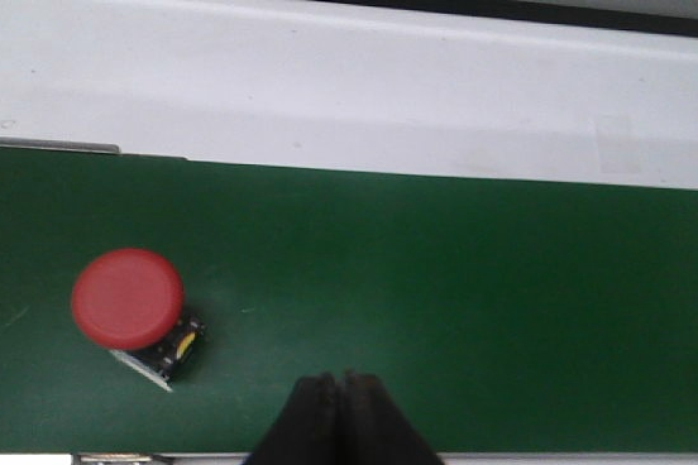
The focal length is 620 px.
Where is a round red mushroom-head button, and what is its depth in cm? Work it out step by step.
Location: (128, 293)
Endpoints: (72, 298), (182, 298)
Span in the image = 182 − 72 = 110 px
Real span ≈ 4.1 cm
Distance = focal length × real span / span in the image = 620 × 4.1 / 110 = 23.1 cm
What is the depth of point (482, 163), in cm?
42.0
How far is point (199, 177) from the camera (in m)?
0.32
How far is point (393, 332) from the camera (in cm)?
30.8
